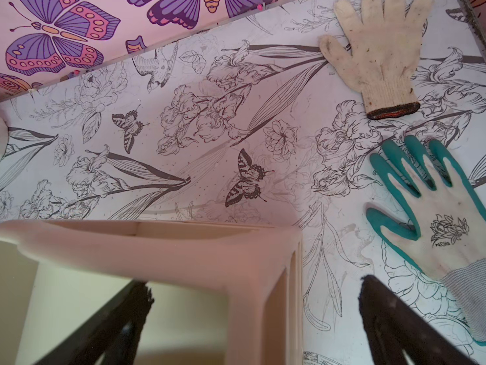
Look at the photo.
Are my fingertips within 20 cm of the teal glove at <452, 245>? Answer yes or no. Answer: No
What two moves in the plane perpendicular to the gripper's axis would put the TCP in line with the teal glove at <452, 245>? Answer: Right by 23.3 cm, then down by 10.8 cm
